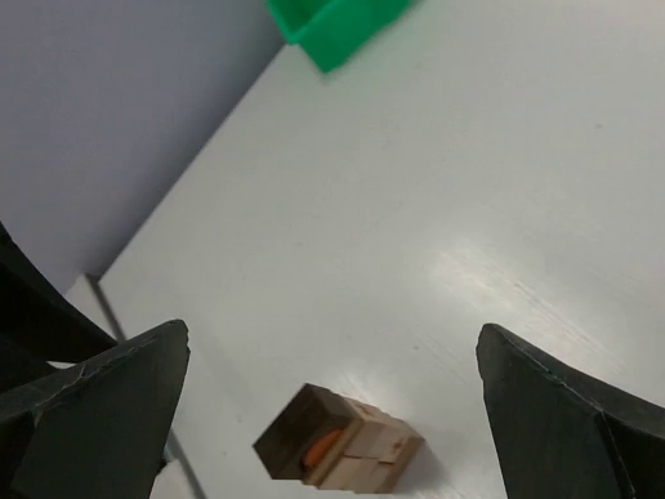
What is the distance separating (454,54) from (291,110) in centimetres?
23.8

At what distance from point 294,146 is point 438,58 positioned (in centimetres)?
21.5

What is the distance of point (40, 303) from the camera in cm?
24.7

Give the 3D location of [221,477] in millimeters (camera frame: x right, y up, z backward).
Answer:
(-122, -250, -547)

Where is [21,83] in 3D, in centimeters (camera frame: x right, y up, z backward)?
(-39.7, 21.2, -66.3)

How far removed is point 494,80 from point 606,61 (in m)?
0.111

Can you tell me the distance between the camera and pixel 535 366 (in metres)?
0.103

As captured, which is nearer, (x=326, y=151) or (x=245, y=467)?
(x=245, y=467)

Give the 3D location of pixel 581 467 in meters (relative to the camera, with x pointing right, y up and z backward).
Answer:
(0.041, -0.035, -0.079)

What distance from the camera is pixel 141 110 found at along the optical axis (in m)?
0.761

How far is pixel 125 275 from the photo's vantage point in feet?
2.593

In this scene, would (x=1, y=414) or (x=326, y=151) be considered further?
(x=326, y=151)

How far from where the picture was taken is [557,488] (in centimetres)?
8.8

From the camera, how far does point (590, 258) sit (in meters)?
0.427

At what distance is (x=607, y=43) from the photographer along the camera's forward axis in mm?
496

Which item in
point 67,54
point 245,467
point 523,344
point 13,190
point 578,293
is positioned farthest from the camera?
point 13,190

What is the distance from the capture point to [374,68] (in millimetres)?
664

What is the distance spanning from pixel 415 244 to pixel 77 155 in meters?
0.519

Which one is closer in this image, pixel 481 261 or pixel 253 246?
pixel 481 261

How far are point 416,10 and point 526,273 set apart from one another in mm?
398

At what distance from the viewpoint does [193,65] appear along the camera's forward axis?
770 mm

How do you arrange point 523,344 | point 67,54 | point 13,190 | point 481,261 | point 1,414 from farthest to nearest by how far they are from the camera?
point 13,190, point 67,54, point 481,261, point 523,344, point 1,414

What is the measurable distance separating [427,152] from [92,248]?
0.570m
